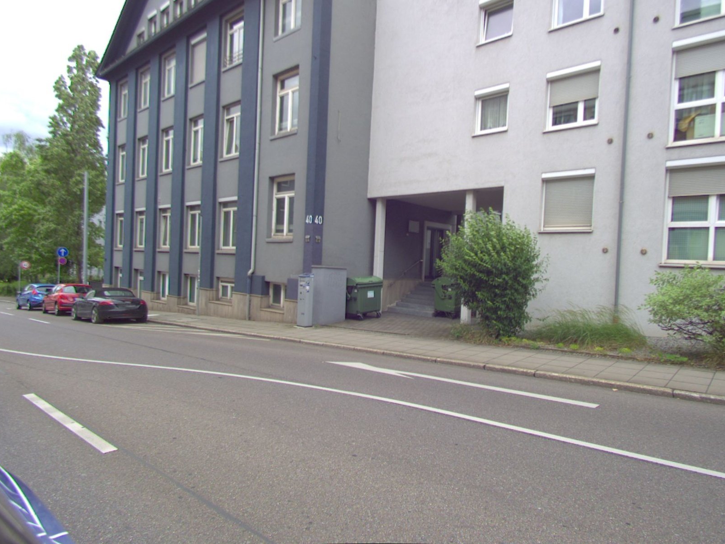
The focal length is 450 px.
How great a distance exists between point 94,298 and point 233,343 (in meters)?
9.16

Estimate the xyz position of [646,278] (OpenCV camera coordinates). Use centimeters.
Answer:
(686, 15, 1064)

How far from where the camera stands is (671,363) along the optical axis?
799cm

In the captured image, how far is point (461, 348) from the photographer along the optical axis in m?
10.2

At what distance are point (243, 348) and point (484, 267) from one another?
19.6 feet

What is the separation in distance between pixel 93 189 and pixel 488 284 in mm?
36440

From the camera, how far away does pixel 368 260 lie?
17.2 metres

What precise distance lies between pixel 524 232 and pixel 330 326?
6.53m

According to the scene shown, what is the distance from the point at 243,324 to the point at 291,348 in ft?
20.3

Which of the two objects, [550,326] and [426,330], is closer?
[550,326]

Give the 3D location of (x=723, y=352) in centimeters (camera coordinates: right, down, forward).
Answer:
(653, 141, 792)

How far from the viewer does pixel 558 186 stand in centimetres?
1228

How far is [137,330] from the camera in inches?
598

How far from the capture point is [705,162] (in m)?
9.88

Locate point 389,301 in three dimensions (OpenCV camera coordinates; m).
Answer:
(1.06, 1.15, 17.99)

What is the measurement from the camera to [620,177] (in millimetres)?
11068

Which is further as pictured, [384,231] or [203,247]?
[203,247]

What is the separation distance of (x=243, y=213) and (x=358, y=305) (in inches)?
243

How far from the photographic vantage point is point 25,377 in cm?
709

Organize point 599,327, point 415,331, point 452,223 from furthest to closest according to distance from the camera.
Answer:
point 452,223
point 415,331
point 599,327

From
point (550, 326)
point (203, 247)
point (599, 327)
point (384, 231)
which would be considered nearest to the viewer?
point (599, 327)

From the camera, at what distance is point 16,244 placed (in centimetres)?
4105

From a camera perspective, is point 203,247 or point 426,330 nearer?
point 426,330
